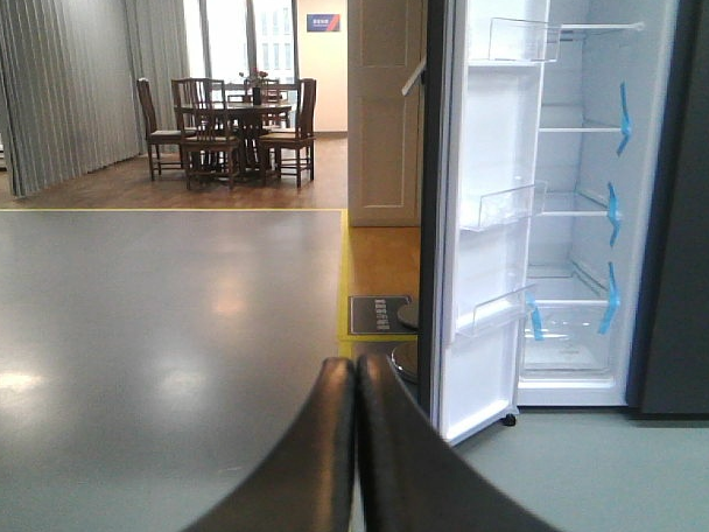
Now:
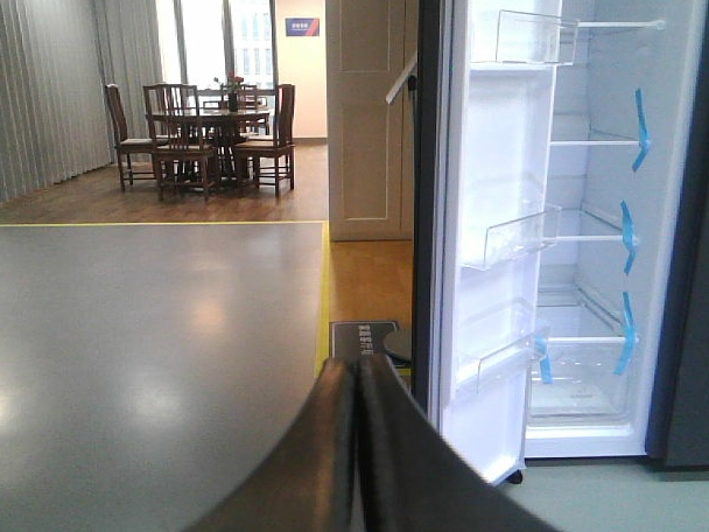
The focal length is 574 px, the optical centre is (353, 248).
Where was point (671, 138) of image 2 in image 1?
[647, 125]
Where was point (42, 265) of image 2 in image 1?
[84, 245]
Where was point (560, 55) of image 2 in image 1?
[547, 53]
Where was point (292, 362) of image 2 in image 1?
[314, 328]
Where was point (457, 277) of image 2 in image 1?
[457, 238]
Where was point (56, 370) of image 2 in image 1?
[106, 332]
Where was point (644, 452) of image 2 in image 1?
[624, 402]
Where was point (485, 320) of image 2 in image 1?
[481, 278]
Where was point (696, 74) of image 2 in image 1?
[668, 69]
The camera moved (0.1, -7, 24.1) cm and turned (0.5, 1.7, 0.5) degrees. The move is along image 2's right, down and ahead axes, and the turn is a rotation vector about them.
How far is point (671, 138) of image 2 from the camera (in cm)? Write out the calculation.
In image 1: (647, 125)
Lens distortion: small
With the camera's turn undone = (647, 125) rotated by (-0.5, -1.7, -0.5) degrees = (624, 130)
Shift in x = 624 - 671 = -47 px
Pixels from centre = 624 - 353 = 271 px
Depth = (focal length * move right - pixels from centre * move ahead) / shift = (574 * 0.1 - 271 * 24.1) / (-47) = (57.4 - 6531.1) / (-47) = -6473.7 / (-47) = 137.7 cm
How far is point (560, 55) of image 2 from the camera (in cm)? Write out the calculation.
In image 1: (547, 53)
Lens distortion: small
With the camera's turn undone = (547, 53) rotated by (-0.5, -1.7, -0.5) degrees = (526, 59)
Shift in x = 526 - 560 = -34 px
Pixels from centre = 526 - 353 = 173 px
Depth = (focal length * move right - pixels from centre * move ahead) / shift = (574 * 0.1 - 173 * 24.1) / (-34) = (57.4 - 4169.3) / (-34) = -4111.9 / (-34) = 120.9 cm
